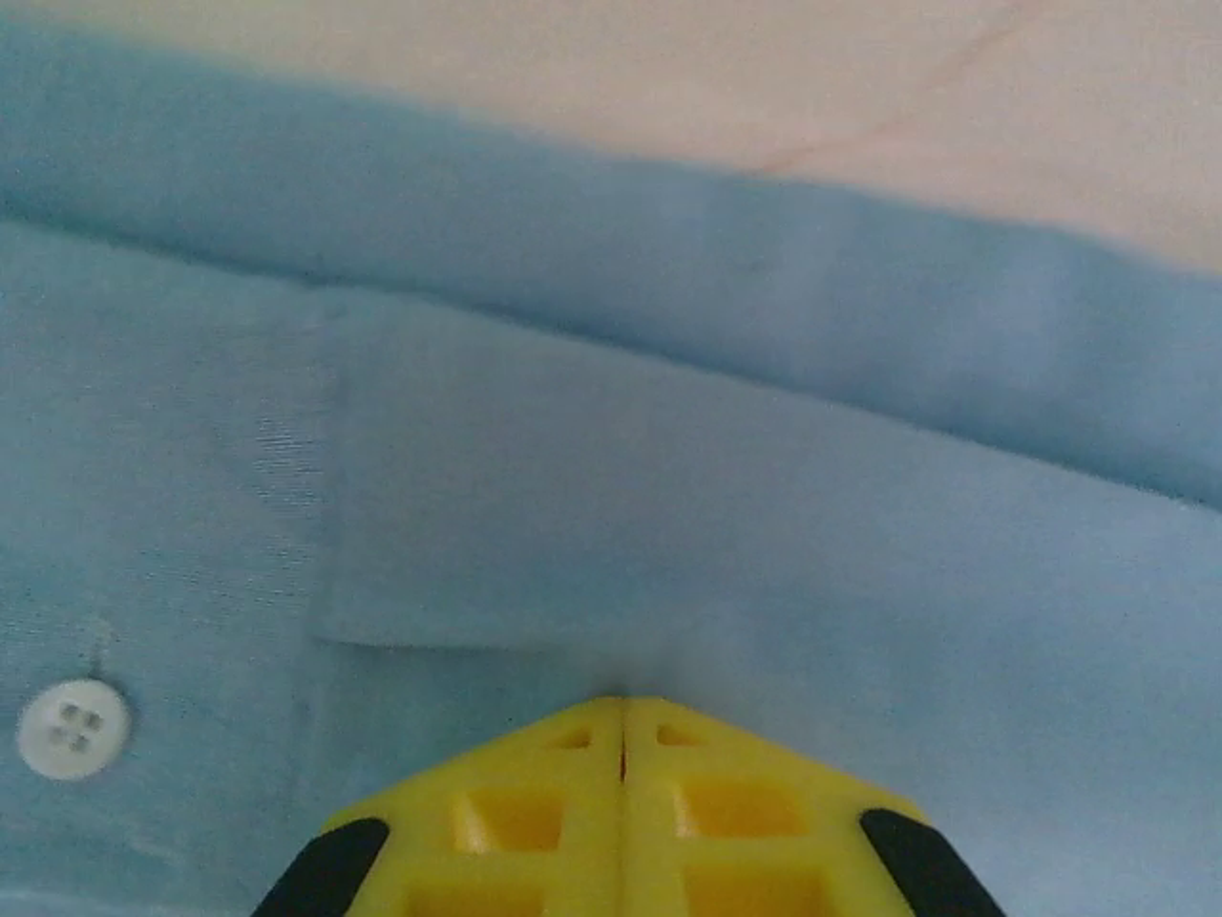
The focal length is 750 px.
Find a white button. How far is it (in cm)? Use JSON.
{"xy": [71, 730], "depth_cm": 9.2}
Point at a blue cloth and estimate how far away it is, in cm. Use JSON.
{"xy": [764, 480], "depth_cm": 9.9}
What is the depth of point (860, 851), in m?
0.06
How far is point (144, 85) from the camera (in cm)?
9.0
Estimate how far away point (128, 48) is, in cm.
8.9
